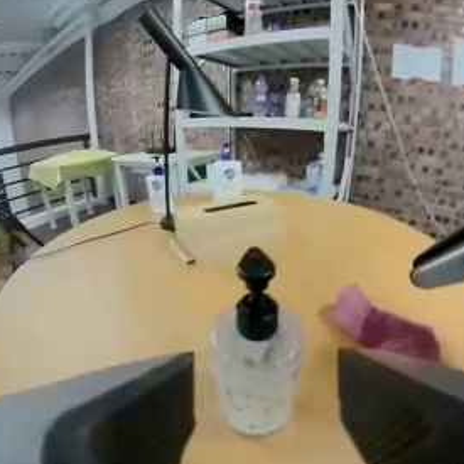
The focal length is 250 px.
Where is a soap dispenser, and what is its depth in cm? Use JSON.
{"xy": [257, 366], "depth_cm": 15.3}
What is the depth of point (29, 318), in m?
0.302
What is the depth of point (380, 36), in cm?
119.9
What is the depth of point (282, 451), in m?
0.179
